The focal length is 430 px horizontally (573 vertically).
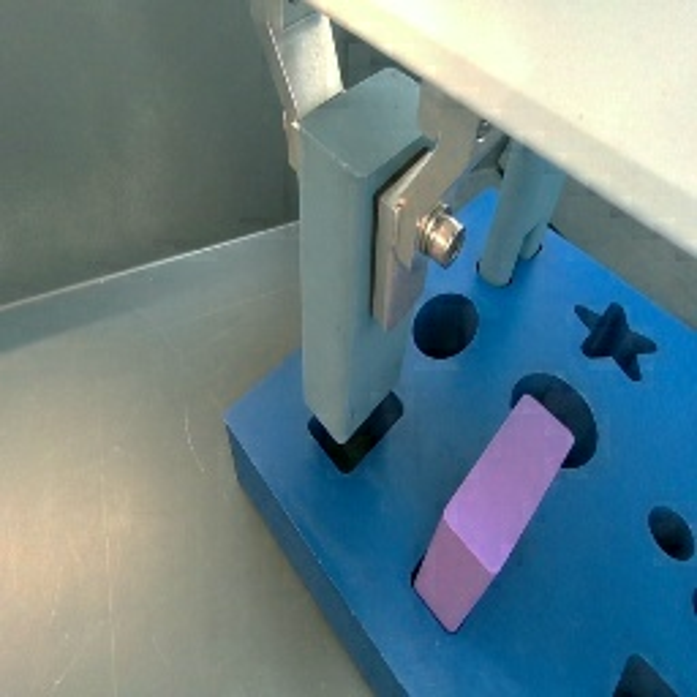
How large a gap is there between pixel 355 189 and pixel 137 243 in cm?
26.4

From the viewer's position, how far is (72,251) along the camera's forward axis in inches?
11.99

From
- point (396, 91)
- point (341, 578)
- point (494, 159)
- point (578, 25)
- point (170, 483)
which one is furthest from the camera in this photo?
point (494, 159)

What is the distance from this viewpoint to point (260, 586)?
216 millimetres

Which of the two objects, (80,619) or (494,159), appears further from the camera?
(494,159)

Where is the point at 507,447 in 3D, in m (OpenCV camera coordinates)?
(0.057, 0.026, 0.145)

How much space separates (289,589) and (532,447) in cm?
13.4

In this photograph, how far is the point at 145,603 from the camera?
0.687 feet

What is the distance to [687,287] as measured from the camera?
0.294 m

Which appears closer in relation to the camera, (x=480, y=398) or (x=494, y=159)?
(x=480, y=398)

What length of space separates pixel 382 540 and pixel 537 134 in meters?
0.141

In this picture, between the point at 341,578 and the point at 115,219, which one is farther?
the point at 115,219

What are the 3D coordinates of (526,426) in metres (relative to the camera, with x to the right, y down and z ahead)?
(0.066, 0.021, 0.150)

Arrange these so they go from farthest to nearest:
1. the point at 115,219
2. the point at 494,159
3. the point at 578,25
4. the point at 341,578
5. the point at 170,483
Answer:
1. the point at 494,159
2. the point at 115,219
3. the point at 170,483
4. the point at 341,578
5. the point at 578,25

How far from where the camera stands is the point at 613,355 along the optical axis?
0.241 meters

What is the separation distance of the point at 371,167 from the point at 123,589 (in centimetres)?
20.0

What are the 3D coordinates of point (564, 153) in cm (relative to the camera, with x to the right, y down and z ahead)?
(3.6, -2.3, 6.8)

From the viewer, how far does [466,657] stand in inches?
6.24

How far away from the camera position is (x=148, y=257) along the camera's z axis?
32.8cm

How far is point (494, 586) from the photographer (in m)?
0.172

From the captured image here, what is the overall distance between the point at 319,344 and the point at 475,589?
0.267 ft

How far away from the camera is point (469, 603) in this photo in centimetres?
14.1

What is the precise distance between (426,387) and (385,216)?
0.116 meters
